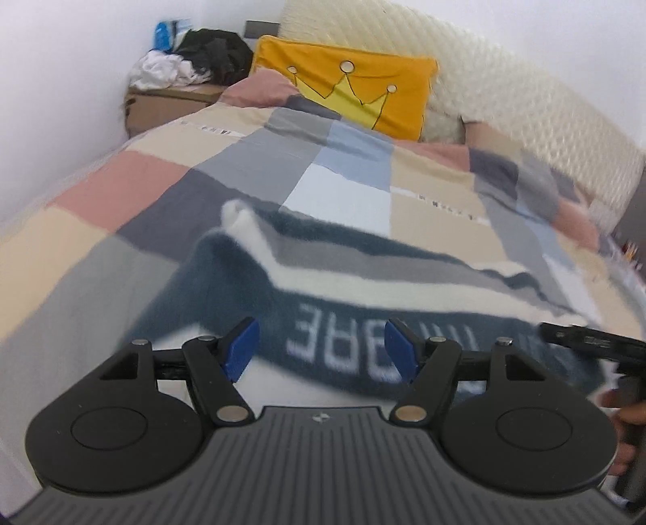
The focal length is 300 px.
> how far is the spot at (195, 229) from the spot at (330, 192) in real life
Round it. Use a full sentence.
The spot at (195, 229) lies at a distance from the spot at (330, 192) of about 25 cm.
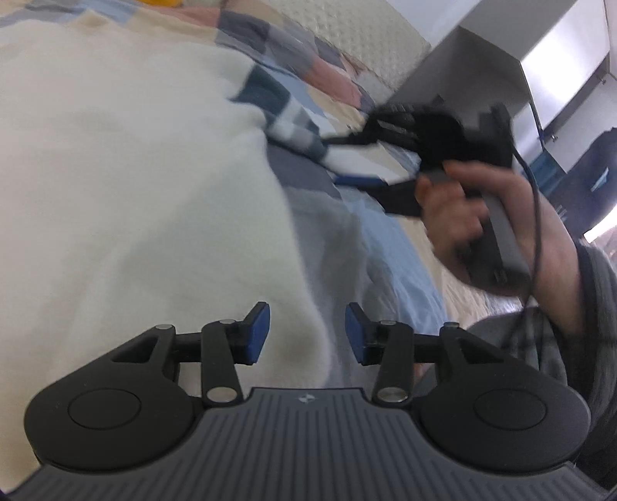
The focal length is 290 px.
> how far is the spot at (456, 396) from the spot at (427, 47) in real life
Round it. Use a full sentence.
The spot at (456, 396) lies at a distance from the spot at (427, 47) of about 172 cm.
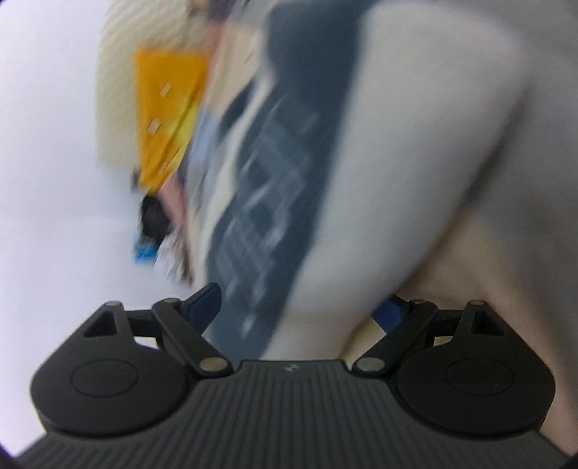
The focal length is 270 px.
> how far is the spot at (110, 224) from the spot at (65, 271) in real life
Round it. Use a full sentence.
The spot at (110, 224) lies at a distance from the spot at (65, 271) of about 46 cm.
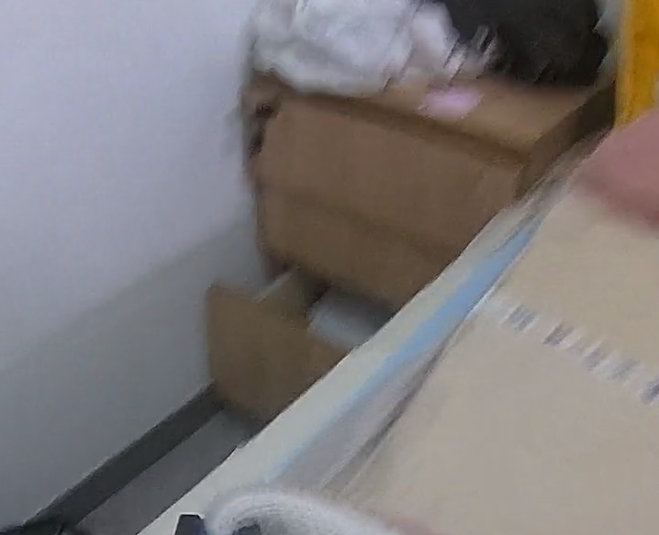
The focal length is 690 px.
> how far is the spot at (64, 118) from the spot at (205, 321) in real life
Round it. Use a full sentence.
The spot at (64, 118) lies at a distance from the spot at (205, 321) of about 48 cm.
